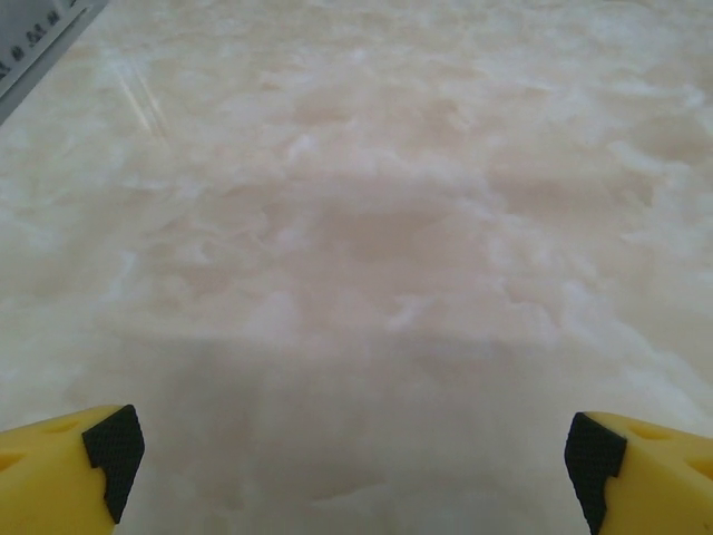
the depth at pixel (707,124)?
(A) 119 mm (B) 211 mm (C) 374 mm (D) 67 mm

B

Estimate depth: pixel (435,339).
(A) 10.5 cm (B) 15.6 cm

B

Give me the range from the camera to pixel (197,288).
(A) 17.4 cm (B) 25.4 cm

A

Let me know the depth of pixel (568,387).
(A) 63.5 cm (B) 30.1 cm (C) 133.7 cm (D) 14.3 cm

D

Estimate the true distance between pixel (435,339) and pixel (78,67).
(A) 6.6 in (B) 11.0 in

B

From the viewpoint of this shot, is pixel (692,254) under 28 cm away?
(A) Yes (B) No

A

